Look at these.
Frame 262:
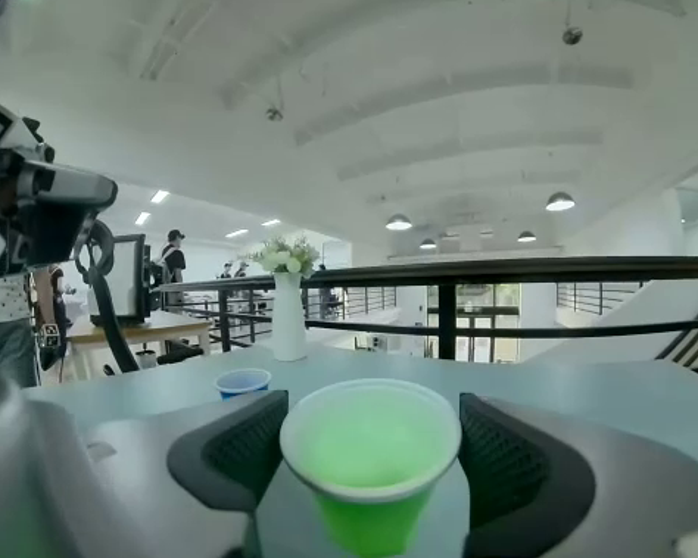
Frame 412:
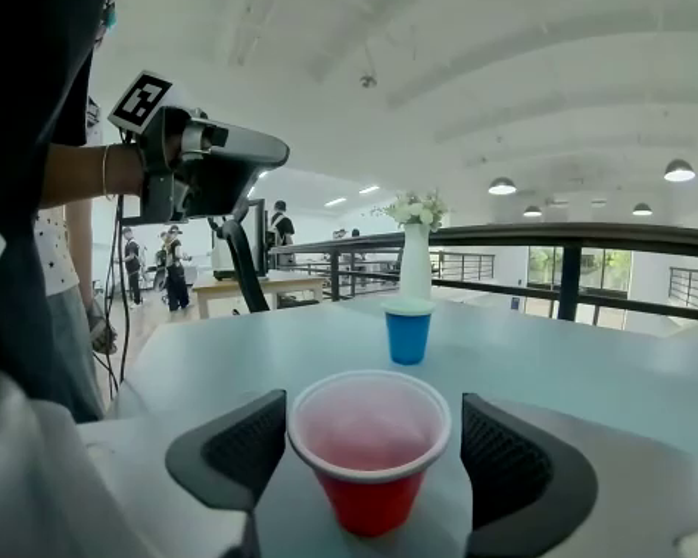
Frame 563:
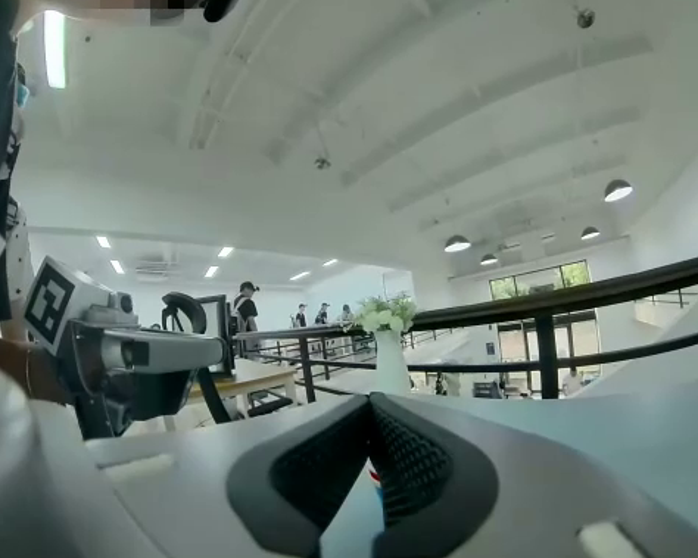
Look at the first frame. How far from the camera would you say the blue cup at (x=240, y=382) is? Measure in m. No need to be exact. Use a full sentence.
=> The blue cup at (x=240, y=382) sits 0.3 m from the camera.
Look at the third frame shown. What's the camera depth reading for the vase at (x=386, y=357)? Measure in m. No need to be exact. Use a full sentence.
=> The vase at (x=386, y=357) lies at roughly 0.6 m from the camera.
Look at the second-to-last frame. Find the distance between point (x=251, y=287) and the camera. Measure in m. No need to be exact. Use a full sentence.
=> The picture puts point (x=251, y=287) at a depth of 0.6 m.
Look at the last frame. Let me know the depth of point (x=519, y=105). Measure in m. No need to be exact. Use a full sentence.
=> In camera coordinates, point (x=519, y=105) has a depth of 2.3 m.
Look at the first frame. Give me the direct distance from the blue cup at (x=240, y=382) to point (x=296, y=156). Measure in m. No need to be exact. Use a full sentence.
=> The Euclidean distance from the blue cup at (x=240, y=382) to point (x=296, y=156) measures 4.6 m.
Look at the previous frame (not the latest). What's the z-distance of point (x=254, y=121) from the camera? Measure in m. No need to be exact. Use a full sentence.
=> The picture puts point (x=254, y=121) at a depth of 2.7 m.
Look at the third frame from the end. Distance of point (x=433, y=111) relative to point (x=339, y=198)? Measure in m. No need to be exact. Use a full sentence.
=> The direct distance between point (x=339, y=198) and point (x=433, y=111) works out to 3.0 m.
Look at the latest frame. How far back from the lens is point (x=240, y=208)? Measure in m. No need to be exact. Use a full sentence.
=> Point (x=240, y=208) has a depth from the camera of 3.2 m.
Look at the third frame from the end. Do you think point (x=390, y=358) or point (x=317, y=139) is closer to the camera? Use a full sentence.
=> Of point (x=390, y=358) and point (x=317, y=139), nearest the camera position is point (x=390, y=358).
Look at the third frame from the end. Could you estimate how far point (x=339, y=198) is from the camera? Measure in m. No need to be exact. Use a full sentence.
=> Point (x=339, y=198) has a depth from the camera of 5.4 m.
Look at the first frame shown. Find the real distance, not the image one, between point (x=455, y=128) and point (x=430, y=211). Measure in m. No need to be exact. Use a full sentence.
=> A straight line from point (x=455, y=128) to point (x=430, y=211) would be 2.8 m long.
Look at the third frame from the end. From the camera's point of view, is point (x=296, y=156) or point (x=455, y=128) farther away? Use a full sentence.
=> Of the two, point (x=455, y=128) and point (x=296, y=156), the farther is point (x=296, y=156).
